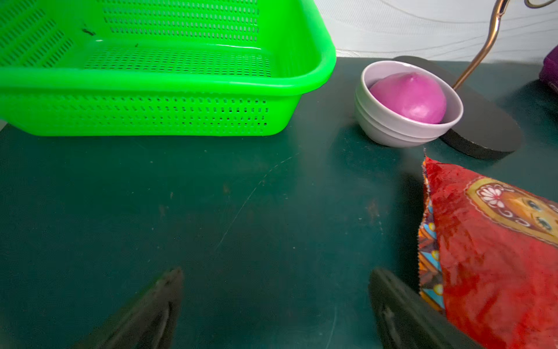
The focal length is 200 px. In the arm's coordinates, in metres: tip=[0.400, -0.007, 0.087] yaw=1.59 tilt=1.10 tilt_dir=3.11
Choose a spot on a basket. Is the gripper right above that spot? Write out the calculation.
Basket: pixel (151, 80)
Going straight down, the gripper lands at: (267, 296)
Gap right in the image ≈ -0.101 m
Gap up in the image ≈ 0.133 m
Image right, in the arm's axes = (cos(yaw), sin(yaw)) = (cos(1.59), sin(1.59)) = (-0.019, 1.000)
Image up, in the arm's axes = (-sin(yaw), cos(yaw)) = (-1.000, -0.019)
Move = gap right · image right + gap up · image up = -0.101 · (-0.019, 1.000) + 0.133 · (-1.000, -0.019) = (-0.131, -0.104) m
Goal = tip + move = (0.400, -0.007) + (-0.131, -0.104) = (0.269, -0.111) m
Length of the move = √((-0.131)² + (-0.104)²) = 0.167 m
Lined up (within 0.02 m)? 0.167 ≥ 0.02, so no
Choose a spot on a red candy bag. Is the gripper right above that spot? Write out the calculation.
Red candy bag: pixel (488, 256)
Going straight down, the gripper lands at: (267, 296)
Gap right in the image ≈ 0.150 m
Gap up in the image ≈ 0.018 m
Image right, in the arm's axes = (cos(yaw), sin(yaw)) = (cos(1.59), sin(1.59)) = (-0.019, 1.000)
Image up, in the arm's axes = (-sin(yaw), cos(yaw)) = (-1.000, -0.019)
Move = gap right · image right + gap up · image up = 0.150 · (-0.019, 1.000) + 0.018 · (-1.000, -0.019) = (-0.021, 0.150) m
Goal = tip + move = (0.400, -0.007) + (-0.021, 0.150) = (0.379, 0.143) m
Length of the move = √((-0.021)² + 0.150²) = 0.151 m
Lined up (within 0.02 m)? 0.151 ≥ 0.02, so no
